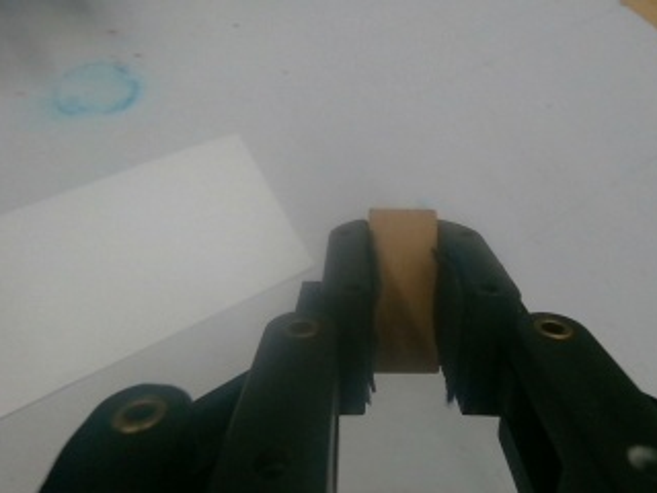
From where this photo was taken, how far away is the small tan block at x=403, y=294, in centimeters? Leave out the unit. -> 9.7
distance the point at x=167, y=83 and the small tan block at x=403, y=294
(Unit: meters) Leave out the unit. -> 0.250
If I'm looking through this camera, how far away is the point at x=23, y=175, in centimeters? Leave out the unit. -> 25.2
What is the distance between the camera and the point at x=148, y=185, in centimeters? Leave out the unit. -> 25.1
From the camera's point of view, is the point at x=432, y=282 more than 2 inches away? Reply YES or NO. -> YES
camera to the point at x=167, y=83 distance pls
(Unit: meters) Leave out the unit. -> 0.287
